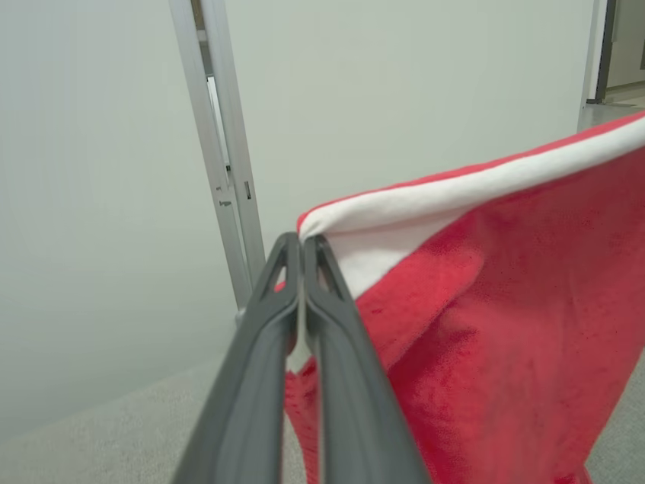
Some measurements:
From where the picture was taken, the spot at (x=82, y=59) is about 49 cm away.
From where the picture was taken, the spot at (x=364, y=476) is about 5 cm away.
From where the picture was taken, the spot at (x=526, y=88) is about 92 cm away.
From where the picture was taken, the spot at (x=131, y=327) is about 66 cm away.
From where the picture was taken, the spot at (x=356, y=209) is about 10 cm away.
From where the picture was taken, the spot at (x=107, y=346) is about 65 cm away.
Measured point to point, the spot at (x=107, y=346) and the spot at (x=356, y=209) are 71 cm apart.
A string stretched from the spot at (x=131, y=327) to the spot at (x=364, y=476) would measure 72 cm.
